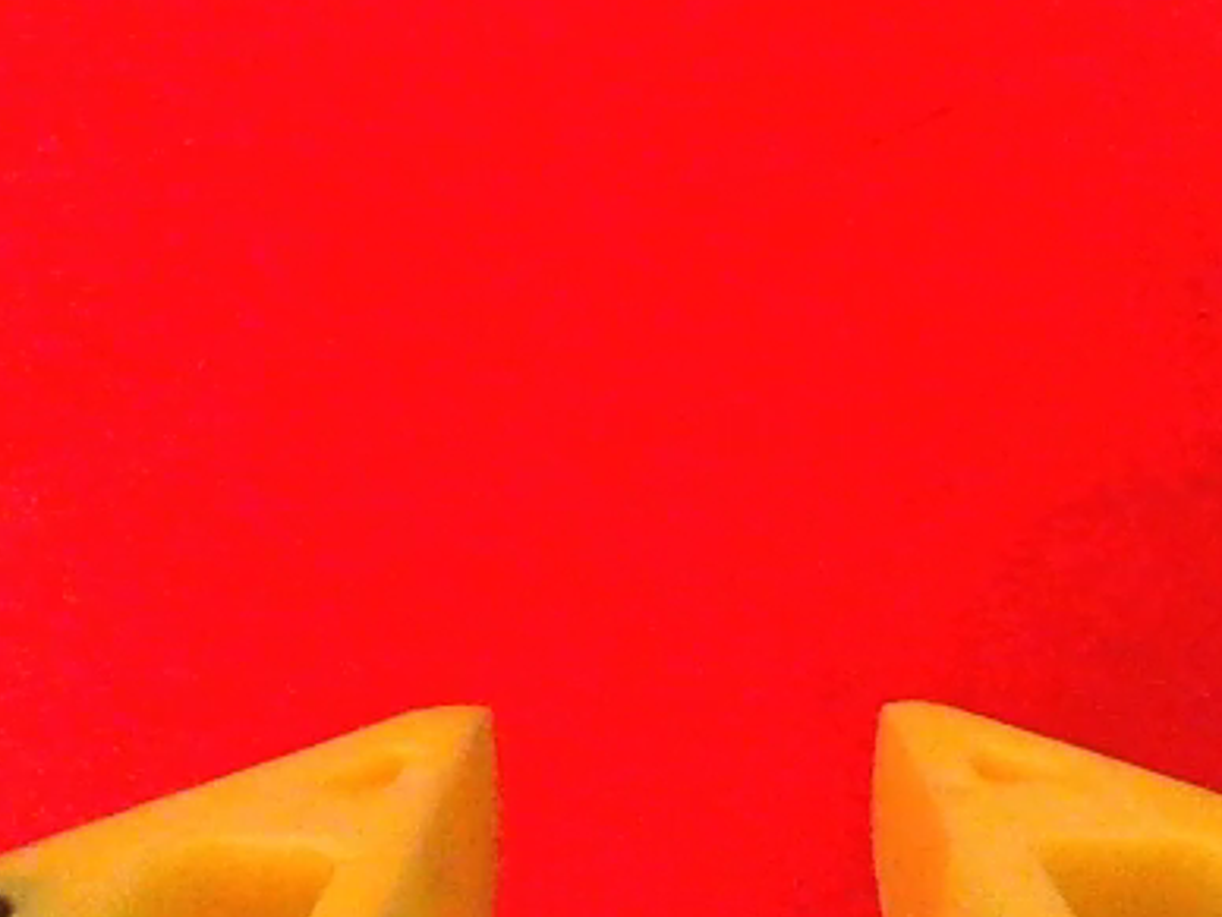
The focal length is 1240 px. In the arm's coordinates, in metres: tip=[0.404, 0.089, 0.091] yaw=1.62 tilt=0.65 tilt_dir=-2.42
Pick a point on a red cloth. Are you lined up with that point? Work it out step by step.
Red cloth: at (451, 121)
Going straight down, the gripper lands at: (902, 604)
Error right in the picture: about -0.063 m
Error up in the picture: about 0.063 m
Picture right, in the arm's axes = (cos(yaw), sin(yaw)) = (cos(1.62), sin(1.62)) = (-0.049, 0.999)
Picture up, in the arm's axes = (-sin(yaw), cos(yaw)) = (-0.999, -0.049)
Move = error right * picture right + error up * picture up = -0.063 * (-0.049, 0.999) + 0.063 * (-0.999, -0.049) = (-0.060, -0.066) m
Target = tip + move = (0.404, 0.089) + (-0.060, -0.066) = (0.344, 0.023) m
Length of the move = sqrt((-0.060)^2 + (-0.066)^2) = 0.089 m
Lined up (within 0.02 m)? 0.089 >= 0.02, so no
